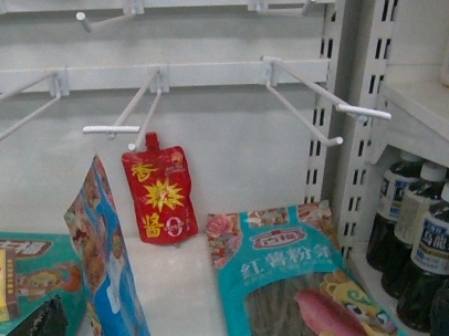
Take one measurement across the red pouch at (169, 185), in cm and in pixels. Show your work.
Physical size ≈ 9.2 cm
Opposite edges: (132, 194), (190, 181)
Size in pixels = √((190 - 132)² + (194 - 181)²) = 59 px
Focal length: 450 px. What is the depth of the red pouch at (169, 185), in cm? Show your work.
Distance from the camera = focal length × physical size / size in pixels = 450 × 9.2 / 59 = 70.2 cm
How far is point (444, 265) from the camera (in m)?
0.558
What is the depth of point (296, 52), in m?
0.613
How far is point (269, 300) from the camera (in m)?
0.548
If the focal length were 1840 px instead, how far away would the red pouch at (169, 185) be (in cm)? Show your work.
Distance from the camera = focal length × physical size / size in pixels = 1840 × 9.2 / 59 = 286.9 cm
